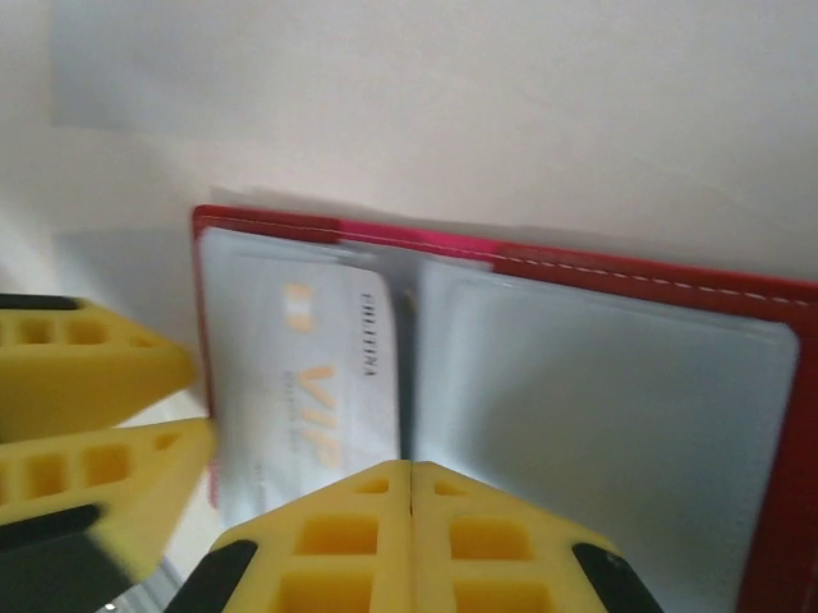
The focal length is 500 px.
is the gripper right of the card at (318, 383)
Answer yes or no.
Yes.

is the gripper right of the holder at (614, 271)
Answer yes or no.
No.

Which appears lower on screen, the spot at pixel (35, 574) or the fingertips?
The spot at pixel (35, 574).

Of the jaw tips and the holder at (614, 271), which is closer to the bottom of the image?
The jaw tips.

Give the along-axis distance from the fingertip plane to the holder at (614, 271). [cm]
0.9

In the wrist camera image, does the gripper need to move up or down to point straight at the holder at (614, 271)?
up

